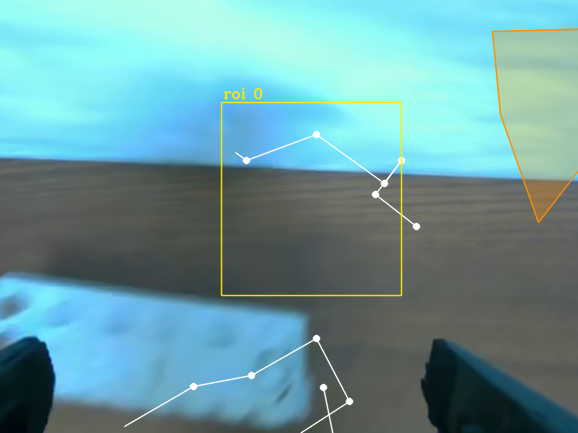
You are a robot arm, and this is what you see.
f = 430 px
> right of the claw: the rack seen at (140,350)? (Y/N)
N
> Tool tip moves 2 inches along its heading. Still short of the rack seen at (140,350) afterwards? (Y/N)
Y
